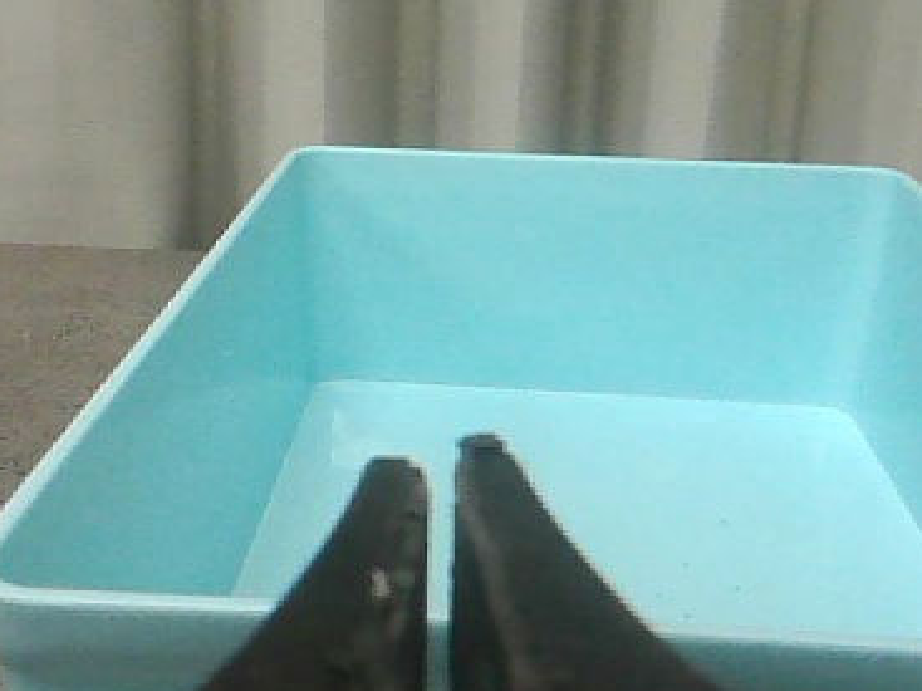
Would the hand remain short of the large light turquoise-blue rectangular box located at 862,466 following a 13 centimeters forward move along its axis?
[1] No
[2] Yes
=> 2
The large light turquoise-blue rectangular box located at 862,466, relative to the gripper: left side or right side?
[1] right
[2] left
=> 1
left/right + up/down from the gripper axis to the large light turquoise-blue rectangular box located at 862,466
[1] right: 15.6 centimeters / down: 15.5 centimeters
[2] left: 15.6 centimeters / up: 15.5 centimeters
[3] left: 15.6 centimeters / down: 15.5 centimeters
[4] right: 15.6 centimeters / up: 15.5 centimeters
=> 1
